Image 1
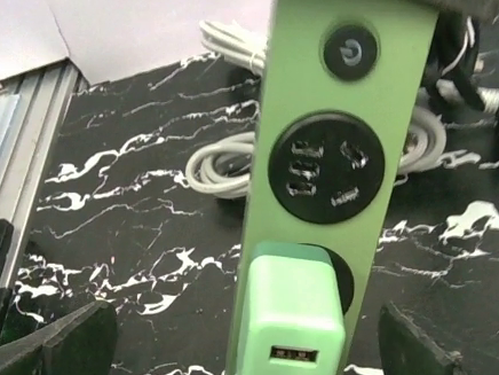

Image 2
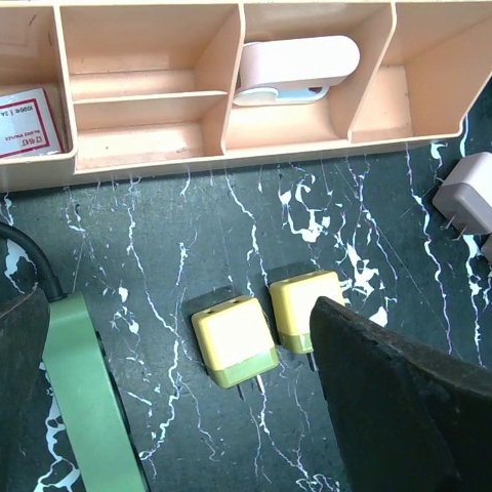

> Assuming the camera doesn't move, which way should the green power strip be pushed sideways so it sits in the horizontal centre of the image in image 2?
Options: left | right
right
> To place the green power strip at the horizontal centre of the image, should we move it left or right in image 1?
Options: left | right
left
